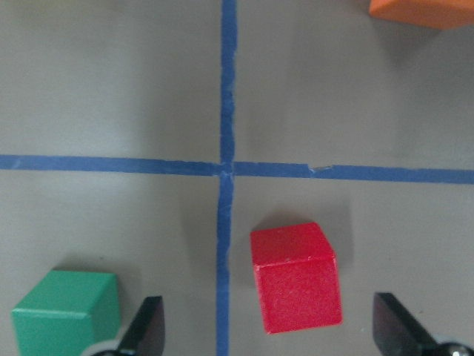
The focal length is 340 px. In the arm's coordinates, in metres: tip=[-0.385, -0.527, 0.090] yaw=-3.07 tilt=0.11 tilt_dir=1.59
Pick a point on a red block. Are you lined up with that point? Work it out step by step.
Red block: pixel (293, 257)
Spot straight below the gripper: (259, 252)
Gap right in the image ~ 0.020 m
Gap up in the image ~ -0.001 m
Image right, in the arm's axes = (cos(yaw), sin(yaw)) = (cos(-3.07), sin(-3.07)) = (-0.997, -0.072)
Image up, in the arm's axes = (-sin(yaw), cos(yaw)) = (0.072, -0.997)
Move = gap right * image right + gap up * image up = 0.020 * (-0.997, -0.072) + (-0.001) * (0.072, -0.997) = (-0.020, 0.000) m
New position = tip + move = (-0.385, -0.527) + (-0.020, 0.000) = (-0.405, -0.527) m
Distance to move = sqrt((-0.020)**2 + 0.000**2) = 0.02000 m
Lined up (within 0.02 m)? 0.02000 >= 0.02, so no
